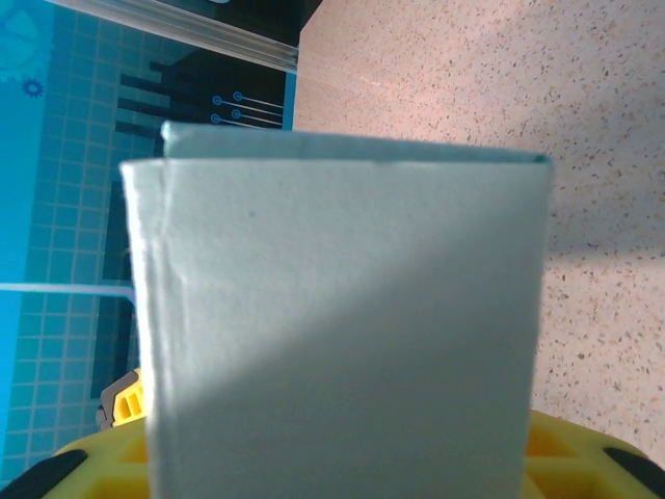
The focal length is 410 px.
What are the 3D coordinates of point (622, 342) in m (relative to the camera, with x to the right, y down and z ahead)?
(0.159, 0.049, 0.221)

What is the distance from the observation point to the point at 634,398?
214 millimetres

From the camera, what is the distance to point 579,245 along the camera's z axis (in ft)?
0.816

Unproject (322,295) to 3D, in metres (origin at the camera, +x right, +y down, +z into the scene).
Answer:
(-0.001, 0.005, 0.051)

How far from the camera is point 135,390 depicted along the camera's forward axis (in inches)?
8.24

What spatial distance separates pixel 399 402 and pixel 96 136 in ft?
2.641

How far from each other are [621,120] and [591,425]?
0.177 meters

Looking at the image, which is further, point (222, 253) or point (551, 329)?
point (551, 329)

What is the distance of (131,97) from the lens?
28.69 inches

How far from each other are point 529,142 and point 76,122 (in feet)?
2.360

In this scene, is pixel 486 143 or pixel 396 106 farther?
pixel 396 106

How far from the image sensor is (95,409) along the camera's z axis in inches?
26.91

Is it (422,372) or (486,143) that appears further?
(486,143)

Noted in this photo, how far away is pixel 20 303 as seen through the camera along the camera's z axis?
2.111 ft

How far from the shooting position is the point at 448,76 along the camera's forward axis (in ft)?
1.230

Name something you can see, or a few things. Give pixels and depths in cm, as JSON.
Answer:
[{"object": "box", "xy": [343, 312], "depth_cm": 5.1}]

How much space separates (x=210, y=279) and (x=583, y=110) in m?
0.283

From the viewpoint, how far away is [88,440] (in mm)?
67
